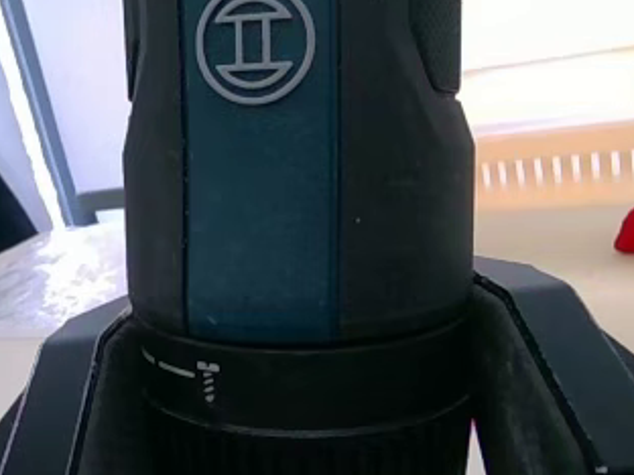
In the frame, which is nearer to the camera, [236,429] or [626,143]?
[236,429]

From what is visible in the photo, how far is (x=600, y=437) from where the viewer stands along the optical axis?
0.212ft

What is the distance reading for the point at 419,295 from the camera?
0.259 feet

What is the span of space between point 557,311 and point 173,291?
1.45 inches

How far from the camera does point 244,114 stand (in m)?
0.075

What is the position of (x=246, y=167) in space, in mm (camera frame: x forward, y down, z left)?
(76, -7, 7)

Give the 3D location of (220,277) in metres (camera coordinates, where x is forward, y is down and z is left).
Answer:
(0.077, 0.004, 0.010)

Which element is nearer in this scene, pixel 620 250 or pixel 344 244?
pixel 344 244

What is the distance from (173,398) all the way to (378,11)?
43 mm

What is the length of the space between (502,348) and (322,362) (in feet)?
0.057

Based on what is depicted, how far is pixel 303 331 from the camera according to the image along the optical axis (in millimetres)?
77

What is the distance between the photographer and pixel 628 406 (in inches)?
2.64

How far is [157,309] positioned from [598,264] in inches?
16.99

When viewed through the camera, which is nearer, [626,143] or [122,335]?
[122,335]

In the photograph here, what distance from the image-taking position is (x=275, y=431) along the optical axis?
0.078 metres

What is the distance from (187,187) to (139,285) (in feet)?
0.041

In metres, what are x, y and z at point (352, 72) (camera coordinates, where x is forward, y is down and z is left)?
(0.074, -0.015, -0.003)

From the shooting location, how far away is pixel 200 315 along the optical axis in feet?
0.257

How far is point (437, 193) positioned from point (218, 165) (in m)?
0.021

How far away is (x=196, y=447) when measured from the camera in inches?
3.20

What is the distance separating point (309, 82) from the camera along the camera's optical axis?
7.4 centimetres
